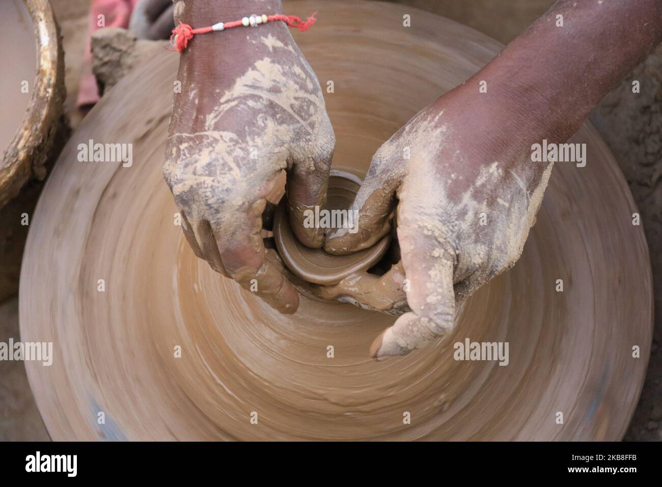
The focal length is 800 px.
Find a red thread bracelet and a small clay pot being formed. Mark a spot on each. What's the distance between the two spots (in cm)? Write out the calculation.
Red thread bracelet: pixel (250, 21), depth ~ 40.7 cm
Small clay pot being formed: pixel (318, 258), depth ~ 46.0 cm
Offset across the image ~ 12.6 cm
Depth offset = 46.0 - 40.7 = 5.3 cm
Distance = sqrt(offset across the image**2 + depth offset**2) = sqrt(12.6**2 + 5.3**2) = 13.7 cm
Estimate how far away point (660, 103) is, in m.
0.593
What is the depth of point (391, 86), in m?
0.522
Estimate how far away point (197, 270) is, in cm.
49.7
